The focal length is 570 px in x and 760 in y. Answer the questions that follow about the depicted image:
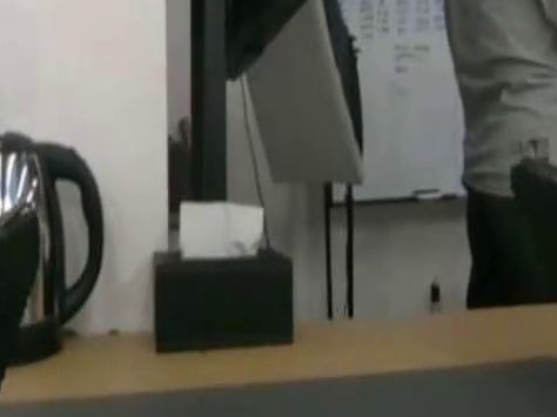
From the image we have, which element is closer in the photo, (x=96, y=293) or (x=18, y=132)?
(x=18, y=132)

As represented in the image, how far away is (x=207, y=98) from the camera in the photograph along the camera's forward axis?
3.387 ft

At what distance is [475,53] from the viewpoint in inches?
57.78

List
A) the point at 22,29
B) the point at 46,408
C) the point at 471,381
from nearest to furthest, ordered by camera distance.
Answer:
the point at 46,408 < the point at 471,381 < the point at 22,29

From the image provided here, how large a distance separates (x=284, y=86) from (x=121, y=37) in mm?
1222

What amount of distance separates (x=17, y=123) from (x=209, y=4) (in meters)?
0.377

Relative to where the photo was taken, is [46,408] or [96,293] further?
[96,293]

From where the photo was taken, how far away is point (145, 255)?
0.909 m

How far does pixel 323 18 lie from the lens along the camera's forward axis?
1.835 m

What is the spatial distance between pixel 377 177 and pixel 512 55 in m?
1.555

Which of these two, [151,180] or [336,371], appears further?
[151,180]

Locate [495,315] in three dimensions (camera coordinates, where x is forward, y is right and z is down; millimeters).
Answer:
(1022, 366, 134)

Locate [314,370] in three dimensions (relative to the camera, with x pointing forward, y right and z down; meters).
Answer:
(0.744, 0.044, 0.153)

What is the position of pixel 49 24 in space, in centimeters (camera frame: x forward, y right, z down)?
(85.9, -36.2, -21.9)

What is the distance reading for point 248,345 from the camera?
2.750ft

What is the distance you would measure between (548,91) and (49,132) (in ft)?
3.649

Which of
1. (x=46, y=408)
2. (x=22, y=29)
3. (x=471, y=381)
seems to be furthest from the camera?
(x=22, y=29)

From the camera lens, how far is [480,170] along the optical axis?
149.1cm

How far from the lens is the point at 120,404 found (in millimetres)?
626

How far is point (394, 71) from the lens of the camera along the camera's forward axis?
288.4 centimetres

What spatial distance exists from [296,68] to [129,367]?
53.89 inches

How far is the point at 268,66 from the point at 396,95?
40.34 inches

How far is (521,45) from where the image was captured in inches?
54.45
